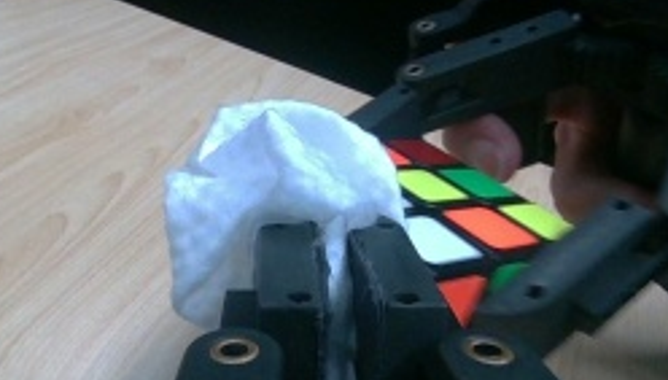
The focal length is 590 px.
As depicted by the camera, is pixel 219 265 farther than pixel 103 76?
No

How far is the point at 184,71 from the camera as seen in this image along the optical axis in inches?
17.92

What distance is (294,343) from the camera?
2.90 inches

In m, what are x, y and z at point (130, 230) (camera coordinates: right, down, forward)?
(-0.107, 0.021, 0.295)

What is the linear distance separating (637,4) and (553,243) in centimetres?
8.1

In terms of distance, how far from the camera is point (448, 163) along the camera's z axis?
0.157m

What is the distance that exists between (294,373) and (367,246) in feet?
0.080

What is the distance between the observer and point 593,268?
11.8 centimetres

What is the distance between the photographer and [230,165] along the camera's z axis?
9.4cm

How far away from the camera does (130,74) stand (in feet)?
1.416

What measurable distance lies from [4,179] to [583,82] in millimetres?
280

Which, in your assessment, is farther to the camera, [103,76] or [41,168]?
[103,76]

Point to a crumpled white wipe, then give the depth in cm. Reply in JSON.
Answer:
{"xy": [281, 187], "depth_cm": 9.1}

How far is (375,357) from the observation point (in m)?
0.075

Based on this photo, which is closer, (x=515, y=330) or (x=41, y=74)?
(x=515, y=330)

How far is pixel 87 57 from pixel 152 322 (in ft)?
0.877

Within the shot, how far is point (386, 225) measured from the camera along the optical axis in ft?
0.324

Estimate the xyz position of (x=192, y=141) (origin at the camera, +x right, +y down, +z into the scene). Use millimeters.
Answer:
(-93, -32, 378)
